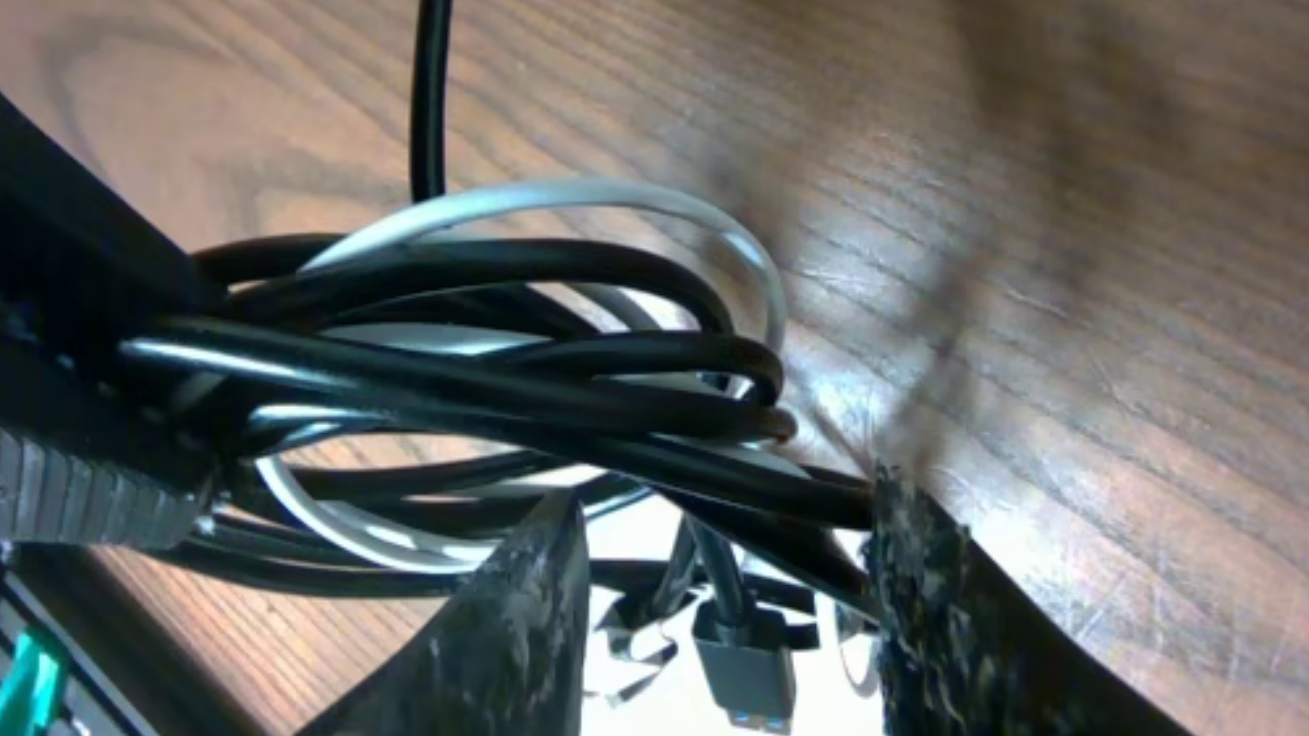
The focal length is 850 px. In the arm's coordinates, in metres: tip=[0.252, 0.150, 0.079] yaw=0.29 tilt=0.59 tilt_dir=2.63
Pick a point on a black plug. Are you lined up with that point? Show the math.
Black plug: at (747, 671)
Spot straight below the gripper: (888, 428)
Offset right in the picture ≈ -0.008 m
Offset up in the picture ≈ -0.028 m
Picture right, in the arm's axes = (cos(yaw), sin(yaw)) = (cos(0.29), sin(0.29)) = (0.958, 0.286)
Picture up, in the arm's axes = (-sin(yaw), cos(yaw)) = (-0.286, 0.958)
Move = offset right · picture right + offset up · picture up = -0.008 · (0.958, 0.286) + (-0.028) · (-0.286, 0.958) = (0.000, -0.029) m
New position = tip + move = (0.252, 0.150) + (0.000, -0.029) = (0.252, 0.121) m
Distance to move = √(0.000² + (-0.029)²) = 0.029 m
Lined up (within 0.02 m)? 0.029 ≥ 0.02, so no
